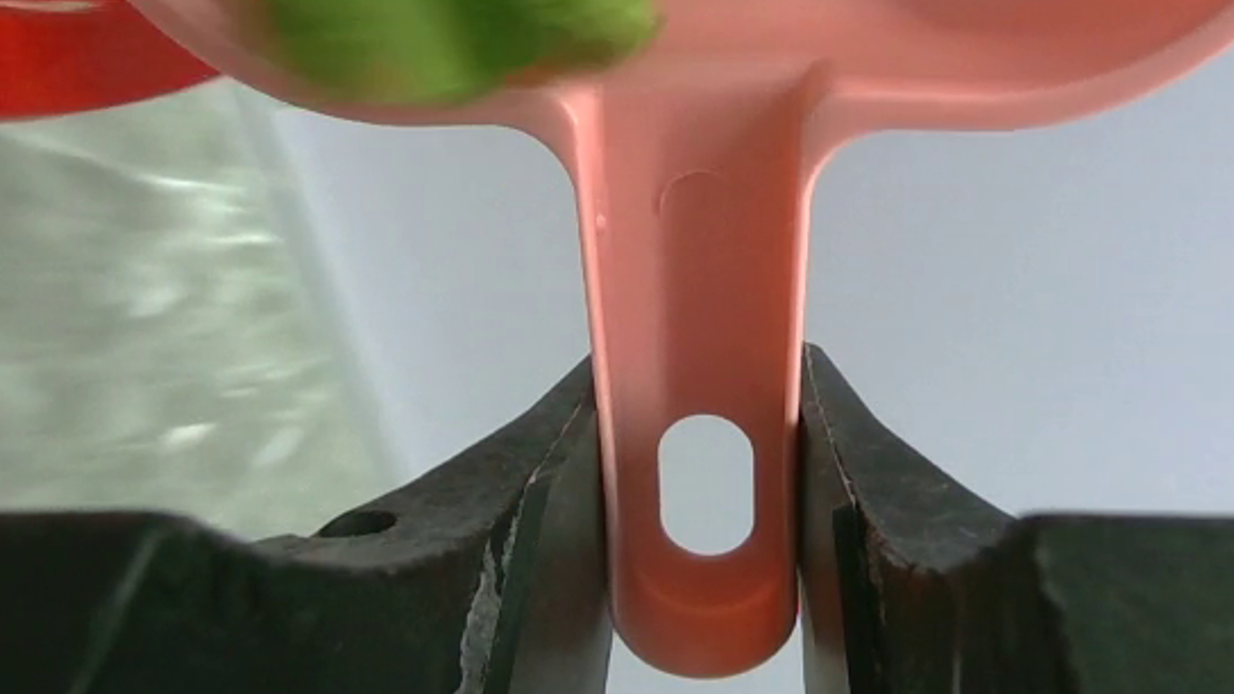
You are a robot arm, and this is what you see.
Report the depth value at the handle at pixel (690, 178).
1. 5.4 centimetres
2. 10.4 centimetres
2

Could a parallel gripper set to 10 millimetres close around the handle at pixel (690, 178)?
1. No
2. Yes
1

